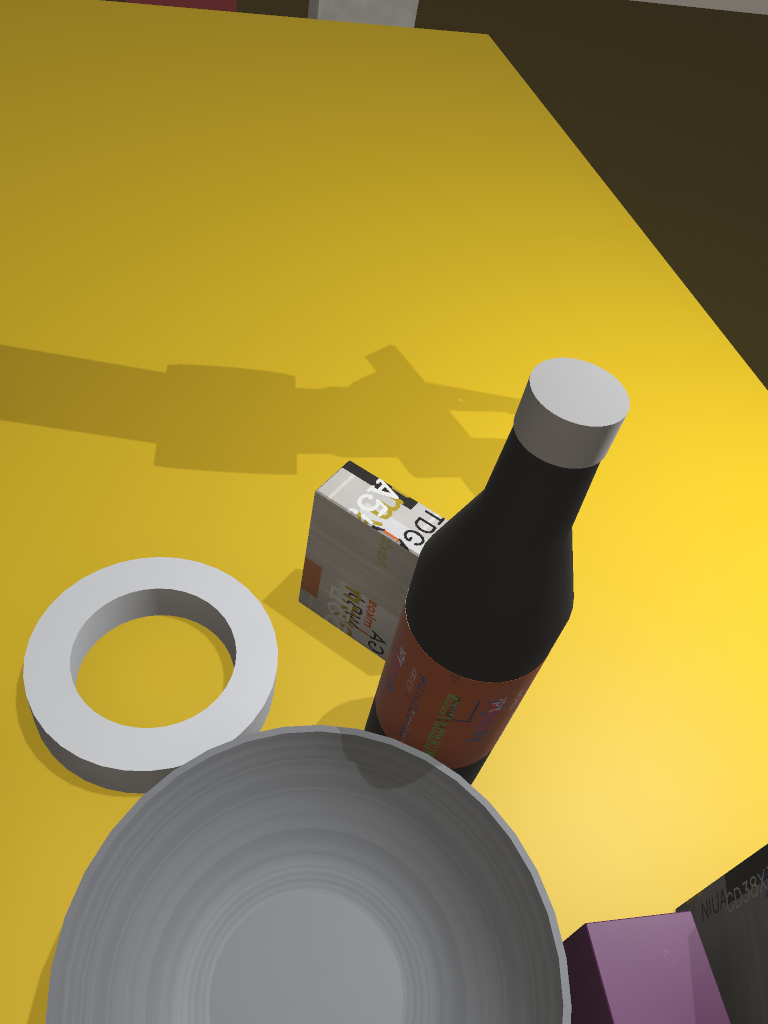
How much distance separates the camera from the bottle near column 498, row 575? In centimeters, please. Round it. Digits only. 28
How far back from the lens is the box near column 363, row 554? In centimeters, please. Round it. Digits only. 40
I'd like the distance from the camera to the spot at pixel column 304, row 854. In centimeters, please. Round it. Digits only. 36
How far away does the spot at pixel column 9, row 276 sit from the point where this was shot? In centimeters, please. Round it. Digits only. 60
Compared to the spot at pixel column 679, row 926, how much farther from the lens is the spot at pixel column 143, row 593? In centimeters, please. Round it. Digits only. 10
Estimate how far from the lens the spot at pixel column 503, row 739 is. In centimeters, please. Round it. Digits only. 42
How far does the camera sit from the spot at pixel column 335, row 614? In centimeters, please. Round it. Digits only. 44
